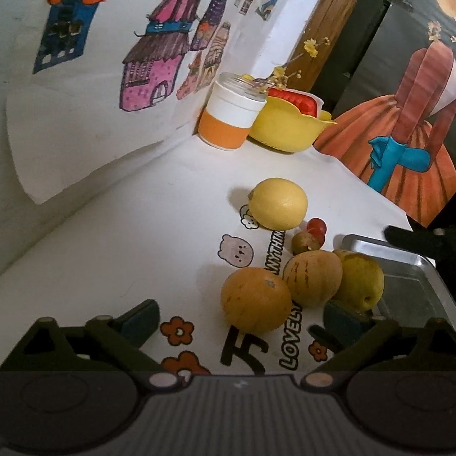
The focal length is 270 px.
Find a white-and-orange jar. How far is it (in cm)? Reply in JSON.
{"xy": [235, 103], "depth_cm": 34.2}
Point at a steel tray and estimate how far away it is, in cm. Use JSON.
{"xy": [415, 294], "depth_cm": 30.7}
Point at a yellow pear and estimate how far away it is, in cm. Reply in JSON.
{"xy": [361, 287], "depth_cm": 20.8}
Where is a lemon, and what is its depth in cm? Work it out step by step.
Pixel: (277, 201)
Edge pixels: (252, 191), (304, 217)
Span in pixels = √((304 − 252)² + (217 − 191)²) = 58 px
Actual span ≈ 5.9 cm
Depth = focal length × actual span ÷ span in pixels = 270 × 5.9 ÷ 58 = 27.5 cm
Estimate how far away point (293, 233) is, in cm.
30.0
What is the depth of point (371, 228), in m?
0.41
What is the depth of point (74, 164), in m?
0.15
